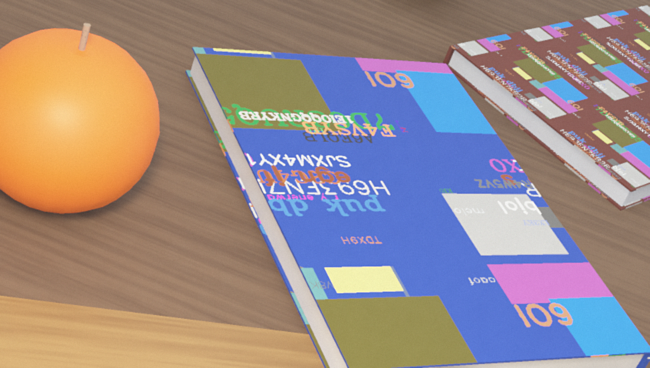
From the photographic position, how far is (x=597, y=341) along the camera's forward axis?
494mm

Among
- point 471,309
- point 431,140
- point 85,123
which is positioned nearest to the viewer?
point 85,123

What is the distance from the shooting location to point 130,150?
17.86 inches

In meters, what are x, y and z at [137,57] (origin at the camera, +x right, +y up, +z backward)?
(-0.085, 0.057, -0.581)

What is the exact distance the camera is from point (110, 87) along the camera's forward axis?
0.448 meters

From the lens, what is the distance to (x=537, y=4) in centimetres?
76.3

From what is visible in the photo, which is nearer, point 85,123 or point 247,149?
point 85,123

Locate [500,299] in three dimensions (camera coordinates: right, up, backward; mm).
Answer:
(68, -45, -496)

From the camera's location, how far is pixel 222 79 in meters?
0.561

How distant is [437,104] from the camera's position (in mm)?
601

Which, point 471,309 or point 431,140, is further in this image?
point 431,140

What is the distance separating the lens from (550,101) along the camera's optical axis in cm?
64.3

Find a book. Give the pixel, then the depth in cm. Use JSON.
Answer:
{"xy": [575, 94], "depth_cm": 65.7}

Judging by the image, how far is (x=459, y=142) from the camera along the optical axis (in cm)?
58.0

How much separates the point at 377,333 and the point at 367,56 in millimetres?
224

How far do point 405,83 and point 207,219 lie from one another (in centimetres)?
14.8

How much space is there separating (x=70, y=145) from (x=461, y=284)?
15.9 cm
